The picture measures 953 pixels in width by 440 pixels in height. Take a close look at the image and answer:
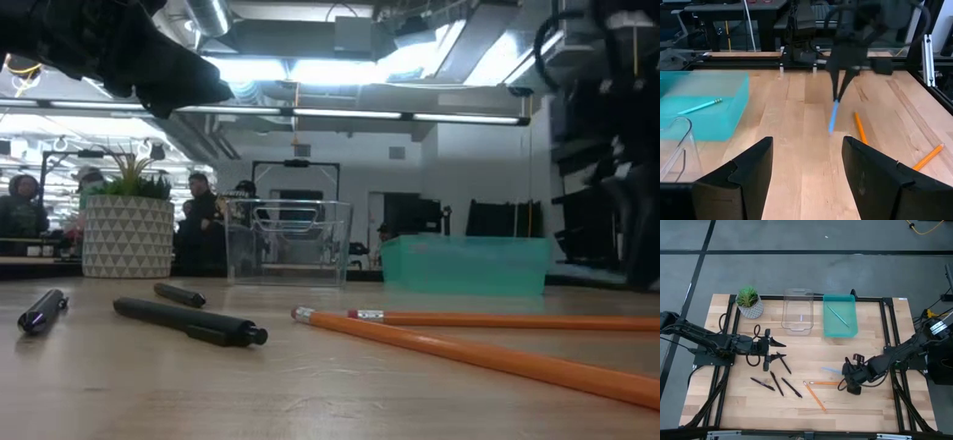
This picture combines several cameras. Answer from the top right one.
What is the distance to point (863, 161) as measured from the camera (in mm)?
83

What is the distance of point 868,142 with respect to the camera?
0.378 metres

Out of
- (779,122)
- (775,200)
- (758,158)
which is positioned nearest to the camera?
(758,158)

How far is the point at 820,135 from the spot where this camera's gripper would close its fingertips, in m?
0.282

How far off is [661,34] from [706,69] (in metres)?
2.753

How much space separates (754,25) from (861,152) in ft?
3.193

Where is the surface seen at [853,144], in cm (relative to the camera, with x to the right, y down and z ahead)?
(2.2, 1.6, 9.5)

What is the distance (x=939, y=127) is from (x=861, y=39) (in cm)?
24.7

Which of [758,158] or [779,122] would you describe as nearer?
[758,158]

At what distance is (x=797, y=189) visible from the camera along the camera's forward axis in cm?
28.6

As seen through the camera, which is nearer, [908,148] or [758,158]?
[758,158]

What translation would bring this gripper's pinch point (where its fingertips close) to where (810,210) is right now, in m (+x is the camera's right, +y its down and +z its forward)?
(0.003, 0.113, 0.151)

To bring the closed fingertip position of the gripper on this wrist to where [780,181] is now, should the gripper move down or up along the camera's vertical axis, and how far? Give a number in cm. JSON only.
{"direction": "down", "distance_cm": 8.8}

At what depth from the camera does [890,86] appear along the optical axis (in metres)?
0.567

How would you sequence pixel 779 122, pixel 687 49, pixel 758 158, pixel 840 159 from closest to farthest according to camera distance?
1. pixel 758 158
2. pixel 840 159
3. pixel 779 122
4. pixel 687 49

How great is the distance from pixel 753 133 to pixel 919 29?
0.558m

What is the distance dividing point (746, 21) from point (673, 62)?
2665mm

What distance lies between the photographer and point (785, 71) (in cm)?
63.8

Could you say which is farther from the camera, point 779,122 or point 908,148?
point 779,122

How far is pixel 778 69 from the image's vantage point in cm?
64.6

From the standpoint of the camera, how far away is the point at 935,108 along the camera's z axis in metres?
0.486

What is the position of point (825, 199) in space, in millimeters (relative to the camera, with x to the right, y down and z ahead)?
(26, 125, 276)

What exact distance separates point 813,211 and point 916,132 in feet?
0.894

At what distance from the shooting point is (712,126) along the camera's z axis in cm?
34.3

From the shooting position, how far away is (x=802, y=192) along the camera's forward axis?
0.932 feet

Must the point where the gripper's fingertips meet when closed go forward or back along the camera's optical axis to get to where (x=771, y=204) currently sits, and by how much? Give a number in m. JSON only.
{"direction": "forward", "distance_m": 0.154}

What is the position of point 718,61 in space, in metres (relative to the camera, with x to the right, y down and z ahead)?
(-0.306, -0.169, 0.667)
